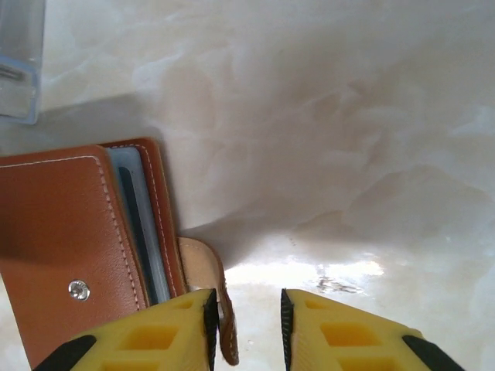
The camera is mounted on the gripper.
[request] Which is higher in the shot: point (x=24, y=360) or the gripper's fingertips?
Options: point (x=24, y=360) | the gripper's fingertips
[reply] the gripper's fingertips
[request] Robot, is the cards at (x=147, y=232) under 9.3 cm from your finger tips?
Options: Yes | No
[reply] Yes
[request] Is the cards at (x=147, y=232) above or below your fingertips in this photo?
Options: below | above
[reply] above
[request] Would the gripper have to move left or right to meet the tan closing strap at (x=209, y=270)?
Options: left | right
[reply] left
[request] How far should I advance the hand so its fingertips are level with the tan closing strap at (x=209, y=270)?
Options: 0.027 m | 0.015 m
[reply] 0.027 m
